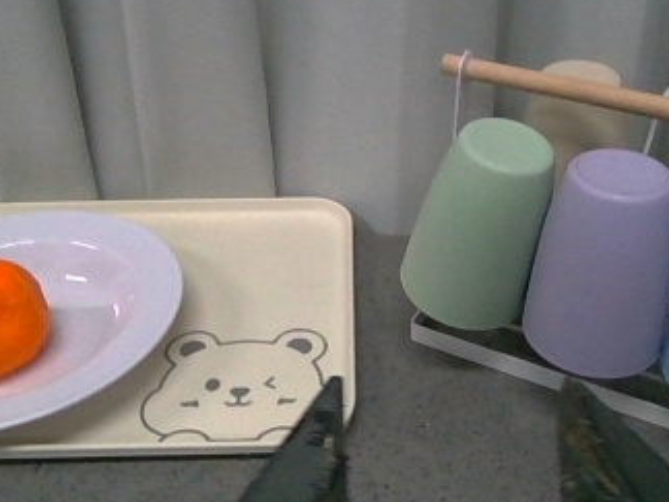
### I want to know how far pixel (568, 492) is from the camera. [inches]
about 3.5 inches

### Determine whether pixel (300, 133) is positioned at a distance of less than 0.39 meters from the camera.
nope

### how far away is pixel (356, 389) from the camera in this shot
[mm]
about 512 millimeters

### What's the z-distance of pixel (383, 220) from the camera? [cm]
about 66.9 centimeters

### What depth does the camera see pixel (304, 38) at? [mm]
about 597 millimeters

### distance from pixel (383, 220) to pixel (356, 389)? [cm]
about 19.4 centimeters

